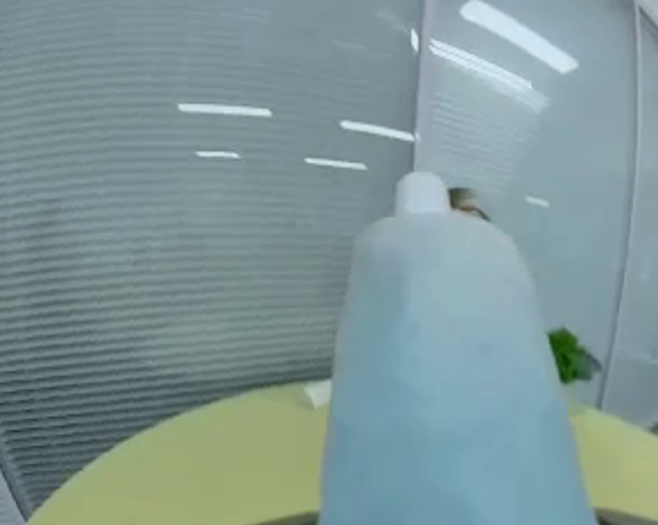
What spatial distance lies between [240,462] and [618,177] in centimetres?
160.4

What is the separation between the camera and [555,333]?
1.563 feet

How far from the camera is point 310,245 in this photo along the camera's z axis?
82.0cm

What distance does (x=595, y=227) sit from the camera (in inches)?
42.16

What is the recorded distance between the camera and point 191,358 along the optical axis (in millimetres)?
758

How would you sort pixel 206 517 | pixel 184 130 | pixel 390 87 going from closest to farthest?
pixel 206 517 → pixel 184 130 → pixel 390 87

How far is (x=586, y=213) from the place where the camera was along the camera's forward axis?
3.449 feet

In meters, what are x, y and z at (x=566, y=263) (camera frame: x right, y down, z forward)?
(0.835, -0.032, 1.034)

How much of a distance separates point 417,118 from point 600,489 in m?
0.901

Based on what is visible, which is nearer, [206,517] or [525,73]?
[206,517]

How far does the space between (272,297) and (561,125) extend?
1085 millimetres

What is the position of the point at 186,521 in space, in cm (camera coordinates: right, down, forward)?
(-19.3, 29.0, 34.5)

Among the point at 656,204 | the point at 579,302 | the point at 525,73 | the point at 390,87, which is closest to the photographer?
the point at 390,87

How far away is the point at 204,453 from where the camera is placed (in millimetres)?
502

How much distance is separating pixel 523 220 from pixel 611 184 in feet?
1.834

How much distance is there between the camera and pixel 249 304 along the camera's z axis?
789 mm

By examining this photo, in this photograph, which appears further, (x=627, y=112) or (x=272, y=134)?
(x=627, y=112)

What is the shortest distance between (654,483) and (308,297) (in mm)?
776

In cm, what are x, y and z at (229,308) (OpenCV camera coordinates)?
(-22.1, 9.6, 77.9)

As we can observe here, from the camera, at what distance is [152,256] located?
0.737 metres

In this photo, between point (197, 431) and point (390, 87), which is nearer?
point (197, 431)

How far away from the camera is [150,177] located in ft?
2.398

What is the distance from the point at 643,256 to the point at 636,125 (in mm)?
624
